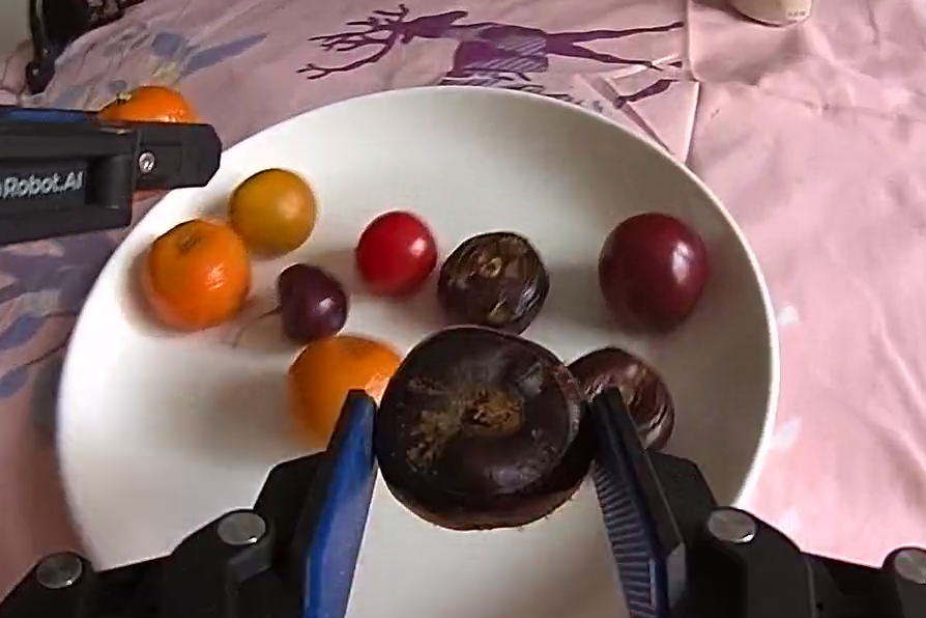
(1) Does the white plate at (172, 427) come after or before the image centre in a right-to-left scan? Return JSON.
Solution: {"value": "after"}
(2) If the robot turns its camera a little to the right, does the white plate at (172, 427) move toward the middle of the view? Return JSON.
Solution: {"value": "no"}
